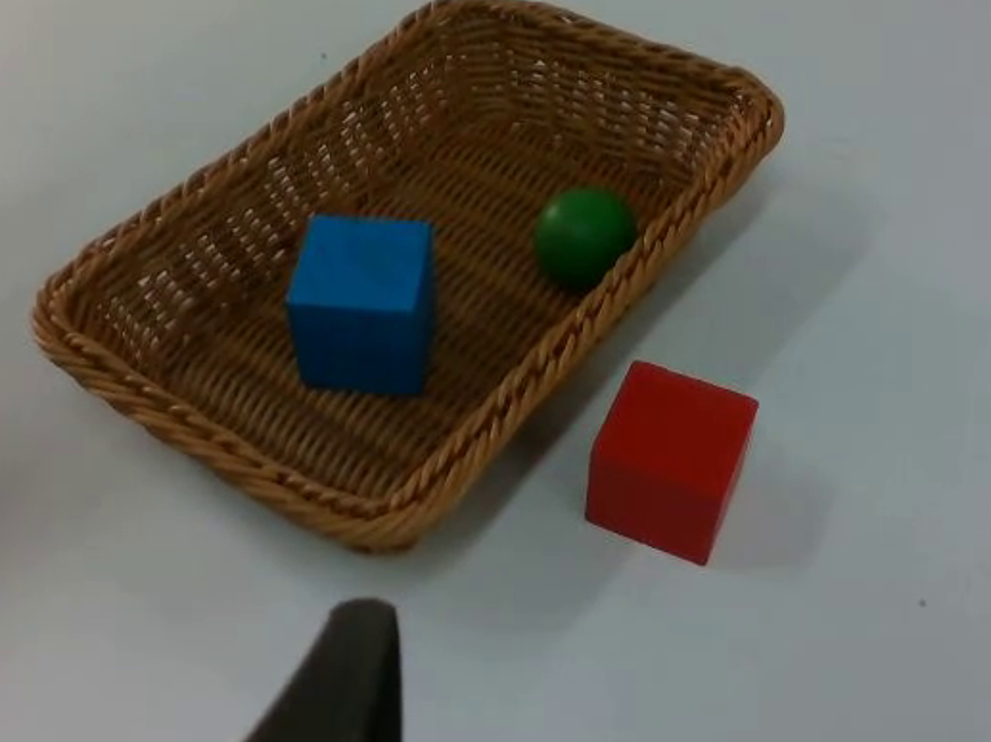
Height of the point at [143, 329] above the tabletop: 2.8 cm
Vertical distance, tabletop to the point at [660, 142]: 3.0 cm
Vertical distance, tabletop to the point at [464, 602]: 0.0 cm
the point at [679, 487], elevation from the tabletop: 4.6 cm
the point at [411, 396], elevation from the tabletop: 1.5 cm
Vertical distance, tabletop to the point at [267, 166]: 5.3 cm
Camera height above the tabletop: 39.1 cm
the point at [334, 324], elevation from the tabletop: 5.7 cm
